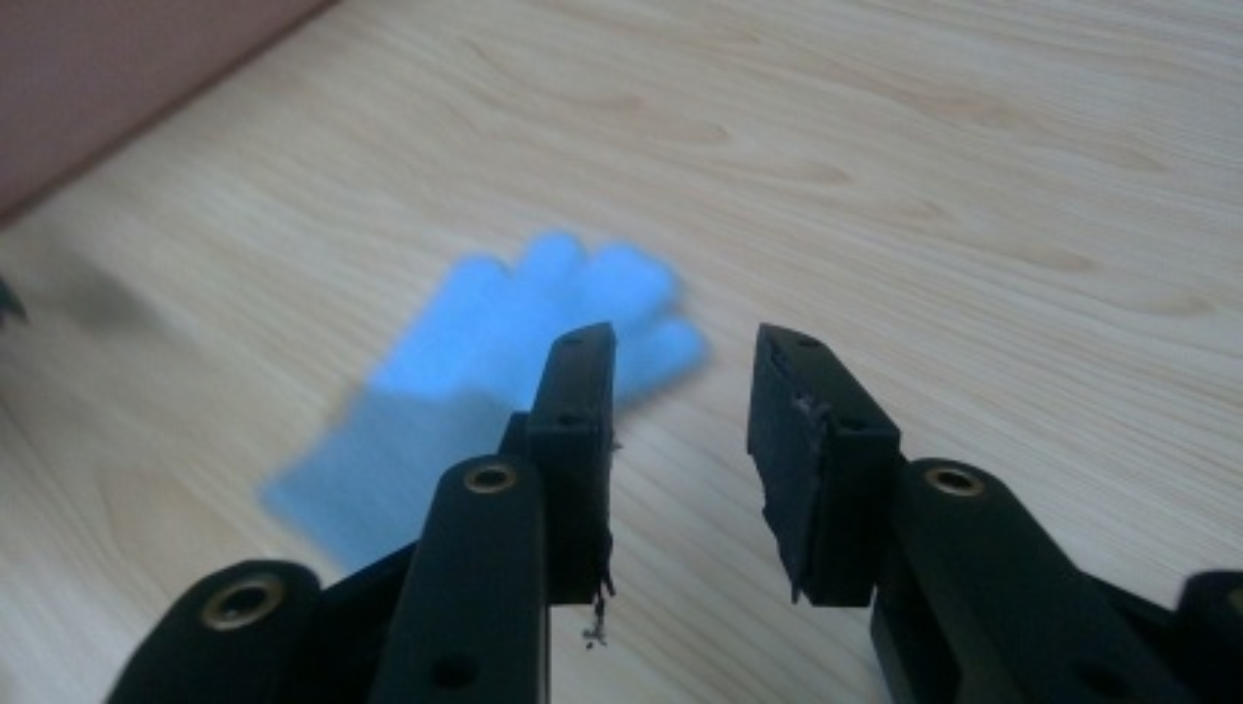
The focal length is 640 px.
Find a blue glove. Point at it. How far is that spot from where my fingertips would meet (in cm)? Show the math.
Where the fingertips would meet: pixel (670, 388), depth ≈ 11.2 cm
Blue glove: pixel (455, 376), depth ≈ 18.8 cm
Ahead = object depth - fingertip depth = 18.8 - 11.2 = 7.6 cm
Right of the fingertips ≈ -5.7 cm
Down from the fingertips ≈ 0.1 cm
Distance = √(ahead² + right² + down²) = √(7.6² + (-5.7)² + 0.1²) = 9.5 cm
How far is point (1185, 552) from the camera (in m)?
0.161
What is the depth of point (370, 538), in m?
0.159
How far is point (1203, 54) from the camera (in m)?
0.259
